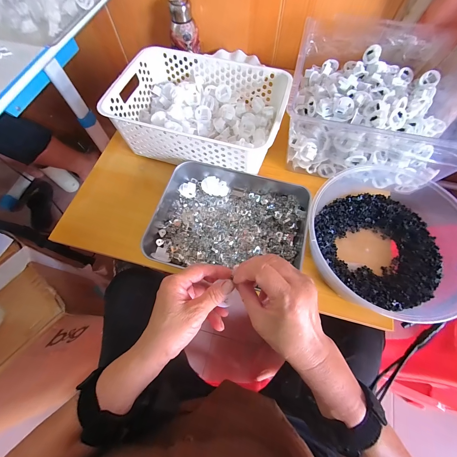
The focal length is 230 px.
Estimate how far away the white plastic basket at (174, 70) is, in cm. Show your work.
Edge pixels: (105, 91), (280, 125)
Actual size: about 35.4 cm
Apparent size = sqrt((280 - 105)^2 + (125 - 91)^2) = 178 px
Distance from the camera = focal length * actual size / apparent size = 230 * 35.4 / 178 = 45.7 cm
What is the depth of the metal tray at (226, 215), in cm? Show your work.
Edge pixels: (154, 212), (305, 247)
Actual size: about 27.5 cm
Apparent size = sqrt((305 - 154)^2 + (247 - 212)^2) = 155 px
Distance from the camera = focal length * actual size / apparent size = 230 * 27.5 / 155 = 40.8 cm
